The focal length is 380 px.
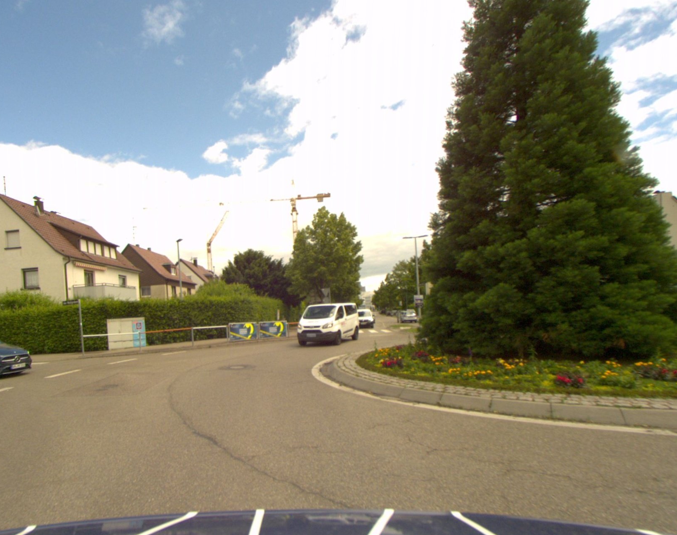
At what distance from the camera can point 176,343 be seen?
20727 mm

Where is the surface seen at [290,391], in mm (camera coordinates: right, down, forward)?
(-1102, 2748, 8177)

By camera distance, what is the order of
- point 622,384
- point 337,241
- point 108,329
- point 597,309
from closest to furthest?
point 622,384, point 597,309, point 108,329, point 337,241

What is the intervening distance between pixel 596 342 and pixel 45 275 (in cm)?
2870

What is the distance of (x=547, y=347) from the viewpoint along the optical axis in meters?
9.09

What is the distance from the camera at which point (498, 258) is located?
30.6ft

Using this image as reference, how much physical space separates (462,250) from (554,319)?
251cm

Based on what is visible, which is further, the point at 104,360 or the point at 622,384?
the point at 104,360

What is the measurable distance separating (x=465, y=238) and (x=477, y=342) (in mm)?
2642

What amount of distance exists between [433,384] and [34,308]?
21701 mm

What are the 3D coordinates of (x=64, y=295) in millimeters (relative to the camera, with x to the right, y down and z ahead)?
(-18589, 1651, 22686)

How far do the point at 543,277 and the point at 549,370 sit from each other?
2.83 m

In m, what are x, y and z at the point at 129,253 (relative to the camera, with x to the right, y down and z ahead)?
(-23.56, -1.77, 39.52)

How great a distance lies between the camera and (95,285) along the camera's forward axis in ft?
86.7

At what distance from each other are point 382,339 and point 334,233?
52.1ft

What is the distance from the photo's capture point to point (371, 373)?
30.7ft

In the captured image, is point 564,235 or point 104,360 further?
point 104,360

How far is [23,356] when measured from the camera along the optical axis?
32.5 ft

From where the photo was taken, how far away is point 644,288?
364 inches

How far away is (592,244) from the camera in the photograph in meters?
8.97

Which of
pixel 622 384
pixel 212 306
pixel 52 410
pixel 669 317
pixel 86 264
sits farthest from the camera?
pixel 86 264

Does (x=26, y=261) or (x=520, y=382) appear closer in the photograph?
(x=520, y=382)

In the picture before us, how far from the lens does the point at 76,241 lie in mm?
26090
